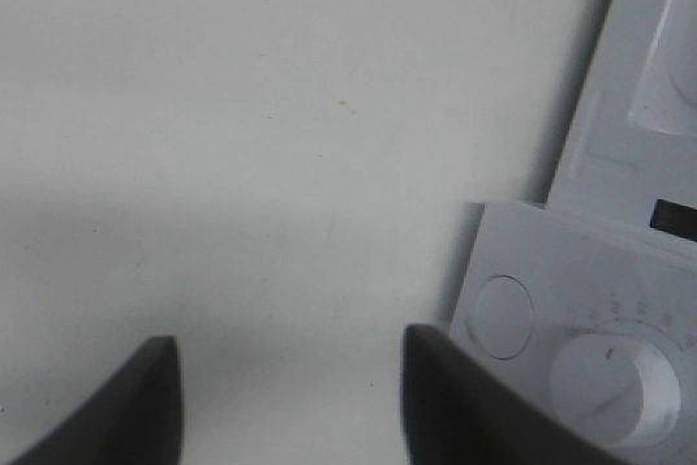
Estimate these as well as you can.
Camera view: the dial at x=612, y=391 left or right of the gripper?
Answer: To bring the tool in line with the dial at x=612, y=391, nudge it right.
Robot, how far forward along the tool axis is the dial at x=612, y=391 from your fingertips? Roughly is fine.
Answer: The fingertips would draw even with the dial at x=612, y=391 after a forward move of 72 millimetres.
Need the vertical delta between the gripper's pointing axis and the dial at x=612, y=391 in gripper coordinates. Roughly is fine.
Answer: For the arm to point straight at the dial at x=612, y=391, its up/down shift in the gripper's own frame is 57 millimetres down.
